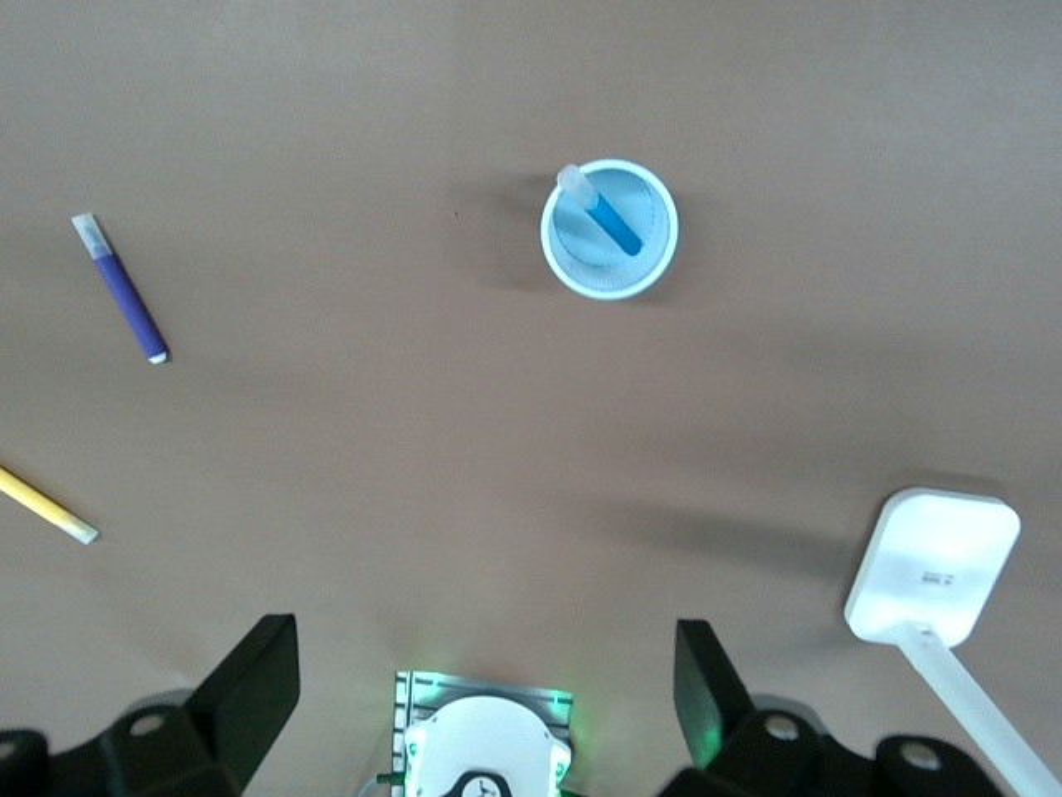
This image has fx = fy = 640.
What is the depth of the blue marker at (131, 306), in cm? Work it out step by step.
Physical size ≈ 13.2 cm
Edges: (81, 215), (161, 360)
Size in the image = sqrt((161 - 81)^2 + (360 - 215)^2) = 166 px
Depth = focal length * physical size / size in the image = 640 * 13.2 / 166 = 50.9 cm
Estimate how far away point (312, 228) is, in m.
0.527
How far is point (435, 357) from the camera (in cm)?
56.4
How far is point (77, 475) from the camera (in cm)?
62.9
